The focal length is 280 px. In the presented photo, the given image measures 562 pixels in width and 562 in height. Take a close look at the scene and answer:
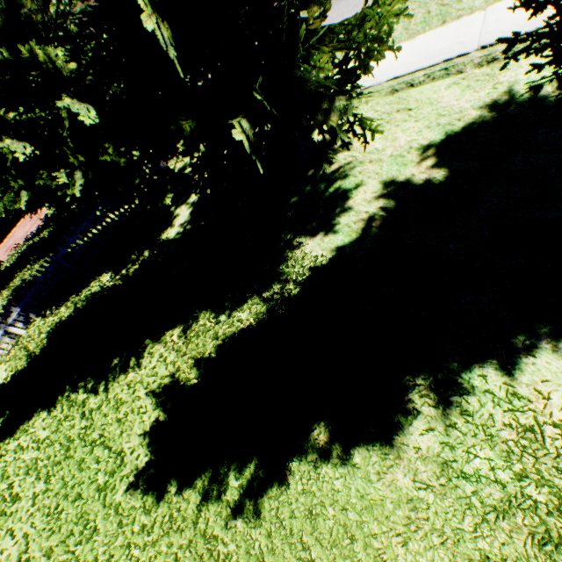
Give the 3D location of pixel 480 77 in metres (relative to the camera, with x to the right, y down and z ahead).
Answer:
(3.50, -3.56, 4.92)

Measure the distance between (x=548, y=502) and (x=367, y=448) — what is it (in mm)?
1479

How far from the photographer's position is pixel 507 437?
2.62 m

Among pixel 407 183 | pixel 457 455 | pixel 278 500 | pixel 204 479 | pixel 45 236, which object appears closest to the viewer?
pixel 457 455

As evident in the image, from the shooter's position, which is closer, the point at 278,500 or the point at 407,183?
the point at 278,500

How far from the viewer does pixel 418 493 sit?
8.93ft

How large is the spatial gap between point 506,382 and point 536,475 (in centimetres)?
76

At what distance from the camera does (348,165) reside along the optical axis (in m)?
5.85

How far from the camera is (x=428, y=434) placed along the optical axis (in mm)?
2914

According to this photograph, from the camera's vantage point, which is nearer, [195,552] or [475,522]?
[475,522]

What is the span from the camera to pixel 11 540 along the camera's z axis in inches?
199

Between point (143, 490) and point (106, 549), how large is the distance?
83 cm

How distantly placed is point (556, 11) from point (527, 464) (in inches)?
191

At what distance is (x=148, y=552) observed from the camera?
3.69m

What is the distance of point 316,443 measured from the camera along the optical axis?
11.2ft

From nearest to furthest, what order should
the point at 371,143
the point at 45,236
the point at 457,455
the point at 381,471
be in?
1. the point at 457,455
2. the point at 381,471
3. the point at 371,143
4. the point at 45,236

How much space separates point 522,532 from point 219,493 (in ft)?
10.3

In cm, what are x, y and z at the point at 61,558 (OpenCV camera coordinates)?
(-339, 428, 432)

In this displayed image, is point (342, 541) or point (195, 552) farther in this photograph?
point (195, 552)

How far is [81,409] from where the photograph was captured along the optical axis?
594 cm

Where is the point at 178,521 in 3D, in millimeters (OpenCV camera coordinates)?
(-1328, 3118, 3648)

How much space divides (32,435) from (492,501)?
8597 millimetres

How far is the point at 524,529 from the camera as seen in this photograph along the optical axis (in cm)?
229
